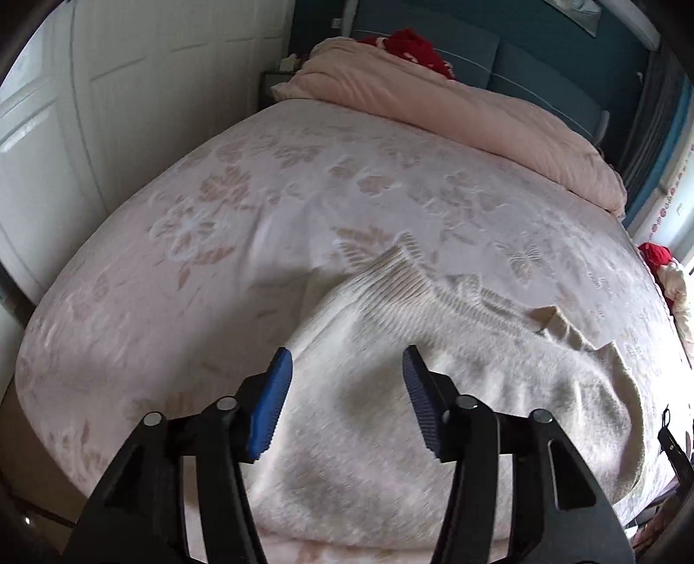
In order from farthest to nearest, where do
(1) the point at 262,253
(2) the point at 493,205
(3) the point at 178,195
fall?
(2) the point at 493,205
(3) the point at 178,195
(1) the point at 262,253

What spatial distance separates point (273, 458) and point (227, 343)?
4.07 inches

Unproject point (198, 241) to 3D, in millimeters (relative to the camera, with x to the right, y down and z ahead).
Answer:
(-169, -48, 271)

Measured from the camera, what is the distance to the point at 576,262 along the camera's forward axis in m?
0.421

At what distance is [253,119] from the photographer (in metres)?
0.539

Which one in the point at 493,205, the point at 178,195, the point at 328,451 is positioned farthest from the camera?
the point at 493,205

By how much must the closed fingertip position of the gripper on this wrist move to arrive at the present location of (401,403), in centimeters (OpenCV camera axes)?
(4.2, 5.4, 5.1)

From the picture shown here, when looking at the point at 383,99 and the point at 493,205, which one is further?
the point at 383,99

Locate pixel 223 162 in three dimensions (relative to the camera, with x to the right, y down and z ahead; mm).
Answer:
(-207, -203, 386)

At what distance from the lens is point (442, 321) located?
0.230 metres

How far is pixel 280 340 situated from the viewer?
219mm

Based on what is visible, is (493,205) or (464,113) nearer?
(493,205)

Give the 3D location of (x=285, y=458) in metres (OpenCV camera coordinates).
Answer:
(-0.040, 0.116, 0.147)

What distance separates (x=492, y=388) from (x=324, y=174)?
1.234 feet

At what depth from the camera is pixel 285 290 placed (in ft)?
0.831

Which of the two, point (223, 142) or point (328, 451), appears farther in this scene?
point (223, 142)

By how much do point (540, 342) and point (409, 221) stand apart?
238 mm

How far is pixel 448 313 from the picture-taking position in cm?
23.7

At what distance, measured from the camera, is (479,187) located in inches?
20.18

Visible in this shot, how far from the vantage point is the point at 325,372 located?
185 millimetres

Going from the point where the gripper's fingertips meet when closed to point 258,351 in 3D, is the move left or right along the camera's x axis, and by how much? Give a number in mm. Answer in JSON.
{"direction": "left", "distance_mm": 72}

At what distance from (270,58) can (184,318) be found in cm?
183.3

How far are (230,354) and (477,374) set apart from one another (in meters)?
0.209

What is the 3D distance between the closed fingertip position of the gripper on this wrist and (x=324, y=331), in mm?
69

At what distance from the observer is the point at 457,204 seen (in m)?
0.434

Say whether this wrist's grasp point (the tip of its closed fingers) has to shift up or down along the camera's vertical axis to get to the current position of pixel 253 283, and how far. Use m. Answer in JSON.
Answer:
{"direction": "up", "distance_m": 0.034}

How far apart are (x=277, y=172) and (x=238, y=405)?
38.8cm
